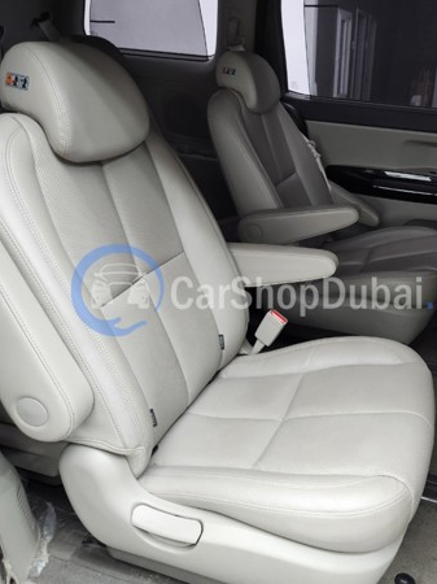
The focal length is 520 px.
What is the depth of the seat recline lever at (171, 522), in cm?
92.9
